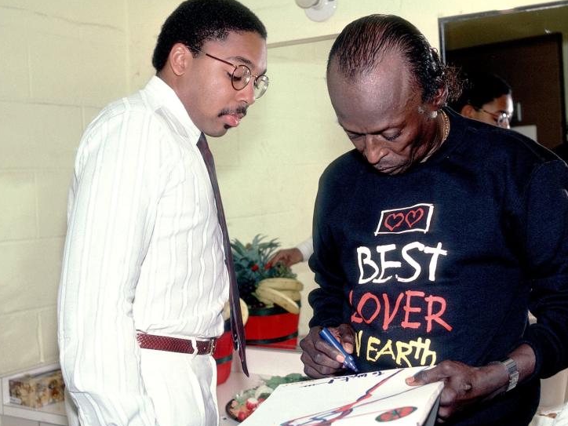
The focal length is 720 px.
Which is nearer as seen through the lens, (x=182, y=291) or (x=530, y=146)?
(x=530, y=146)

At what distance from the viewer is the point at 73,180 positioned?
4.65 feet

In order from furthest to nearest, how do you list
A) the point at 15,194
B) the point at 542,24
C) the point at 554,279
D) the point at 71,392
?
1. the point at 15,194
2. the point at 542,24
3. the point at 71,392
4. the point at 554,279

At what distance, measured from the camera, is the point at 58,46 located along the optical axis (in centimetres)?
239

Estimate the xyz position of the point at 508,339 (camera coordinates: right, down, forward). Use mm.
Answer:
(337, 190, 1065)

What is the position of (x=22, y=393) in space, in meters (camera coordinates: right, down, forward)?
(-0.76, 0.53, 2.11)

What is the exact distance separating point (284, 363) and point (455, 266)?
1293 mm

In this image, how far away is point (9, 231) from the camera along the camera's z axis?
2.23m

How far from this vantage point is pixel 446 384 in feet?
2.97

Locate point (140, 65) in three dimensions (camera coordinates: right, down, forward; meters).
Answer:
(-0.52, -0.53, 2.62)

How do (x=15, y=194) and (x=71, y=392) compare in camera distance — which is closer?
(x=71, y=392)

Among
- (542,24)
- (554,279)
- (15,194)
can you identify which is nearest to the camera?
(554,279)

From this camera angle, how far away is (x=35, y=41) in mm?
2317

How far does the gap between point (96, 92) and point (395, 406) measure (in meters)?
1.98

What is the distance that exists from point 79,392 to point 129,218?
1.00ft

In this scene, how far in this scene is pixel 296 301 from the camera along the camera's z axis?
2.28 meters

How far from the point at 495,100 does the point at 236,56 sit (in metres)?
0.79

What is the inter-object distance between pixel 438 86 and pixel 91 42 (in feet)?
5.67

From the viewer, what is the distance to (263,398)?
1.88 metres

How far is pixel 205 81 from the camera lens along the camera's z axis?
4.85 feet

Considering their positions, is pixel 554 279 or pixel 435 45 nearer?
pixel 554 279

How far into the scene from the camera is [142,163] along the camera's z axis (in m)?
1.29

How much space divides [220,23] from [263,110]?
886 millimetres
